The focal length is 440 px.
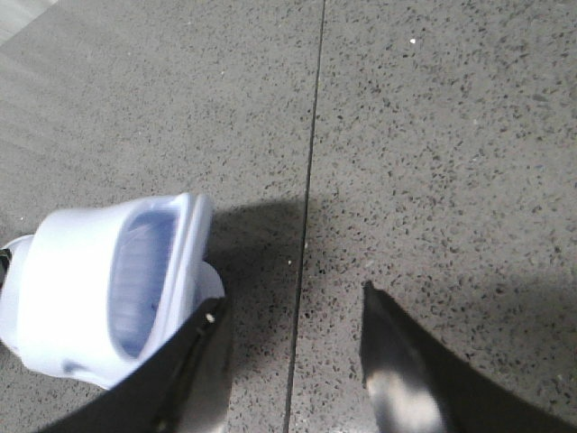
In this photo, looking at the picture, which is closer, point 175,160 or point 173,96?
point 175,160

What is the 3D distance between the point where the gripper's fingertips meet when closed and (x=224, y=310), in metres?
0.022

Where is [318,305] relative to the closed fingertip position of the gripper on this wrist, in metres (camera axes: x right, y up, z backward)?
(0.015, -0.021, -0.120)

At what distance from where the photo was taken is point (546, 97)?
0.201 meters

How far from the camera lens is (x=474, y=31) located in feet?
0.770

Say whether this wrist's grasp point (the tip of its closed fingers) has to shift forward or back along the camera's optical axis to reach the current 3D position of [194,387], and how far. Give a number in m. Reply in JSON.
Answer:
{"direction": "back", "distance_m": 0.036}

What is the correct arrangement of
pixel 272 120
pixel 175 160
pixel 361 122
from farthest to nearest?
1. pixel 175 160
2. pixel 272 120
3. pixel 361 122

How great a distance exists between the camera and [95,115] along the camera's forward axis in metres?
0.479

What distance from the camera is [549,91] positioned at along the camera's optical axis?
0.201 meters

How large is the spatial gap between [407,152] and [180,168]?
0.189 m

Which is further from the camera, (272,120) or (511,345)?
(272,120)

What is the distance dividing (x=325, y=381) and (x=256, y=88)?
0.685 ft

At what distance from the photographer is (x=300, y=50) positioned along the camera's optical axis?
313 mm

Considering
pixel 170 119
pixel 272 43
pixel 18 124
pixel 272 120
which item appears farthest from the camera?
pixel 18 124

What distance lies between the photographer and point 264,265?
0.878ft

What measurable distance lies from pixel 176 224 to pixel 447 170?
0.442ft

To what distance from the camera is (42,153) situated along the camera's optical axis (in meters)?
0.529

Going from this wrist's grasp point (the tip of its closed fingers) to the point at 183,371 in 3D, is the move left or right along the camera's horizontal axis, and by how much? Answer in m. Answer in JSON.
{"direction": "left", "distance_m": 0.021}

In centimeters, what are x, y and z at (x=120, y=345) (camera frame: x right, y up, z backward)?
(-7.4, -6.3, -20.1)

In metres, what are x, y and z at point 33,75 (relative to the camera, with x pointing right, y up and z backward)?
(-0.363, 0.188, -0.646)

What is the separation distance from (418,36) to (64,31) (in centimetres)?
55.7

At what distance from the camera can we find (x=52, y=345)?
0.730ft

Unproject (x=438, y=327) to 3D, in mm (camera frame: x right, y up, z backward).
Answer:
(67, -53, -196)

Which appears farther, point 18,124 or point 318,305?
point 18,124

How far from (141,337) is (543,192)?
7.43 inches

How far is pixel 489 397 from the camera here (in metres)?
0.067

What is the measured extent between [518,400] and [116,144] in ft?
1.385
